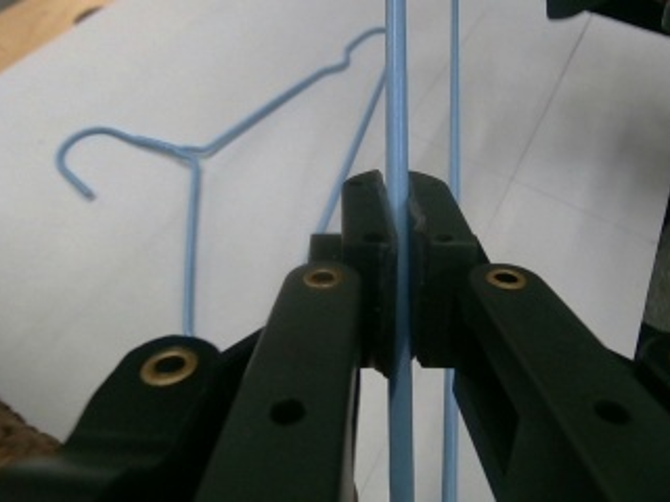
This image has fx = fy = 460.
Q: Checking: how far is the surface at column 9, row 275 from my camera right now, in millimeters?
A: about 279 mm
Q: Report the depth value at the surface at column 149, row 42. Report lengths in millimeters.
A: about 395 mm
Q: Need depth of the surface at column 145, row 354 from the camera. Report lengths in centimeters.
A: about 6.5 cm
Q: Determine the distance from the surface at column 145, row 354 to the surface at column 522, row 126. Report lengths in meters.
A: about 0.358 m
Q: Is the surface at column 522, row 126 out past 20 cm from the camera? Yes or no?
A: yes
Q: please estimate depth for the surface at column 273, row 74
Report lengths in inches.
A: about 14.9 in
